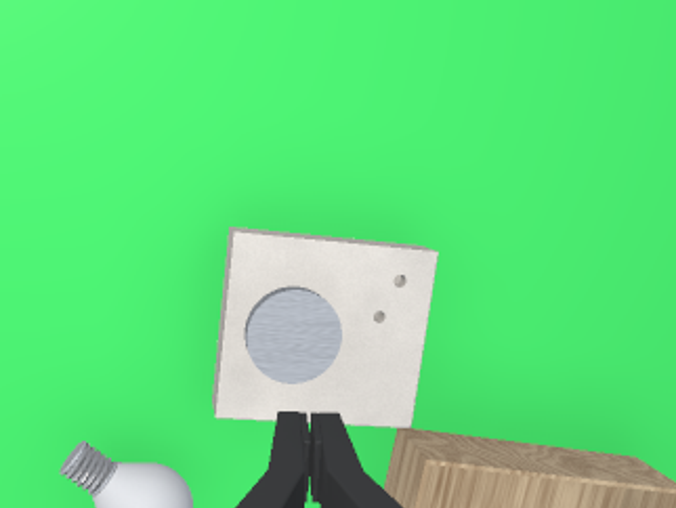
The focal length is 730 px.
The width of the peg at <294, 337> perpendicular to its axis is 3.2 centimetres.
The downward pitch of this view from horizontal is 74°.
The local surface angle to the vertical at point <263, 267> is 90°.
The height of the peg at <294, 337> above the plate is 0.6 centimetres.
